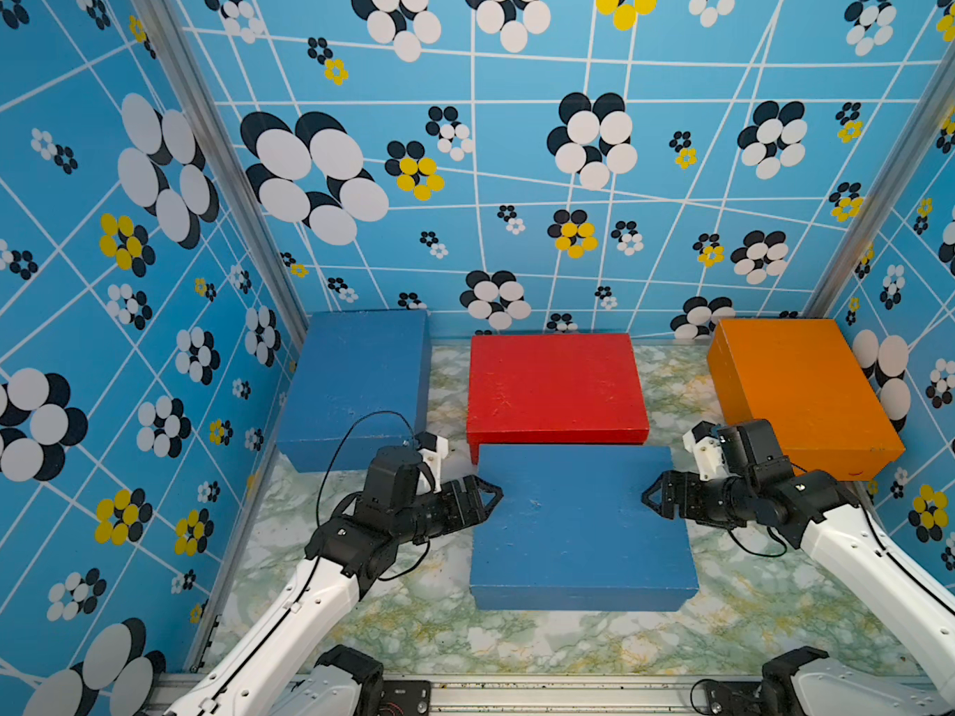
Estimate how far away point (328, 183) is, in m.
0.962
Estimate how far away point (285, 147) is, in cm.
90.8
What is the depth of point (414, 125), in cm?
88.7
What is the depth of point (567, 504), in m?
0.834
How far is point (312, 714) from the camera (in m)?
0.562
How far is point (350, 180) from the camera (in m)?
0.960
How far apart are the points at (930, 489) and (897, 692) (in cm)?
47.9
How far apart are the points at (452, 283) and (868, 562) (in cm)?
90.6
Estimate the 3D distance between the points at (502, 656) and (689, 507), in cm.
37.9
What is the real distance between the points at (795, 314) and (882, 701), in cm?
87.8
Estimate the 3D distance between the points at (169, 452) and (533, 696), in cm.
67.5
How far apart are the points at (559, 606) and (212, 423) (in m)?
0.688
